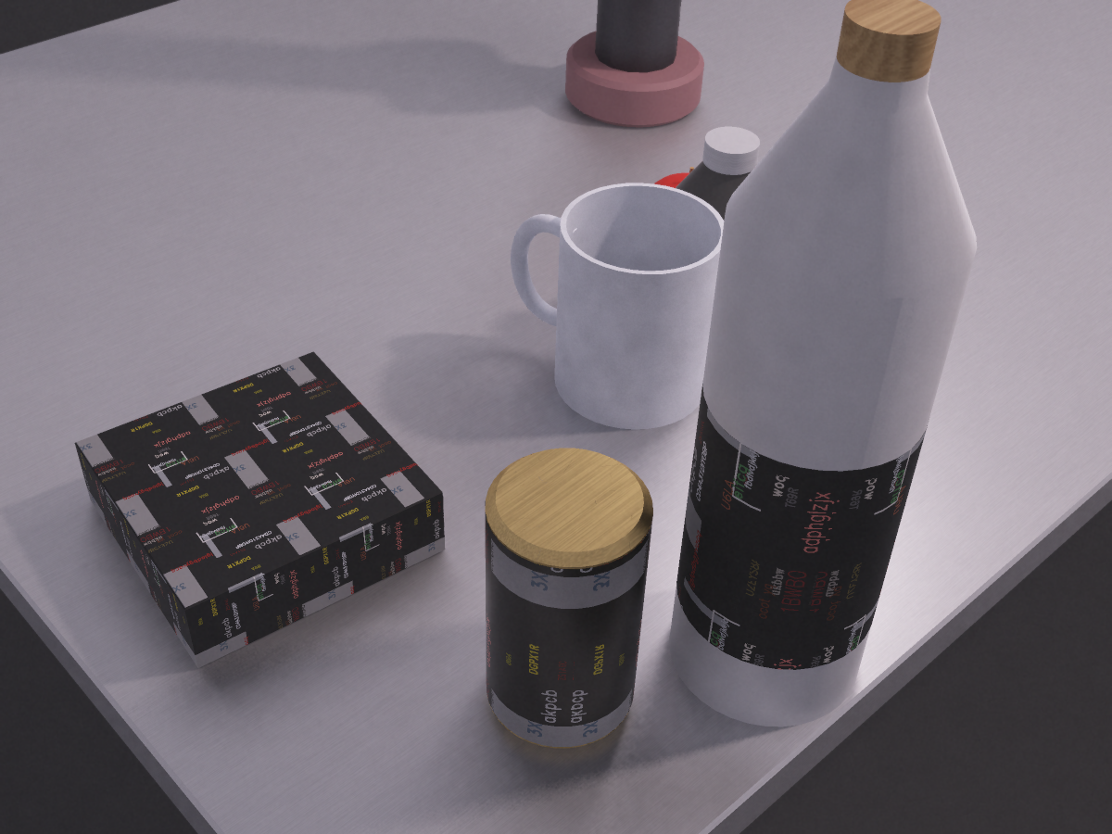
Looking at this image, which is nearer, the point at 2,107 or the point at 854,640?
the point at 854,640

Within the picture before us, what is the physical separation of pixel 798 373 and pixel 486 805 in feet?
0.752

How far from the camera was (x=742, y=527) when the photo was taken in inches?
20.64

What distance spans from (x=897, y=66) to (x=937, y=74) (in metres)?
0.708

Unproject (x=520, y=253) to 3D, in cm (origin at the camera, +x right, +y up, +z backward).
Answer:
(-2.0, 9.2, -75.5)

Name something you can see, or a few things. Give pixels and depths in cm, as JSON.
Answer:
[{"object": "mug", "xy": [626, 314], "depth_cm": 69.0}, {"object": "box", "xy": [260, 503], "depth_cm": 63.0}]

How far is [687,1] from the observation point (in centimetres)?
116.8

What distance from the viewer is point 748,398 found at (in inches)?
19.18

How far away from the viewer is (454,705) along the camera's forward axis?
596mm

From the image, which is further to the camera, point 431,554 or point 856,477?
point 431,554

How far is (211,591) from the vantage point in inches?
23.17

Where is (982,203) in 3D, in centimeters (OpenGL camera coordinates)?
(29.6, 14.8, -93.0)

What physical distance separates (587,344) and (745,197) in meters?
0.256

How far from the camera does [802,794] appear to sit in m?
1.645

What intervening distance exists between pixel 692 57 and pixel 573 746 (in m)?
0.604

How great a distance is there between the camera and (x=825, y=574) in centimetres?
52.8

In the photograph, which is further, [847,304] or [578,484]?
[578,484]

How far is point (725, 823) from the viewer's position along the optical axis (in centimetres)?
56.3
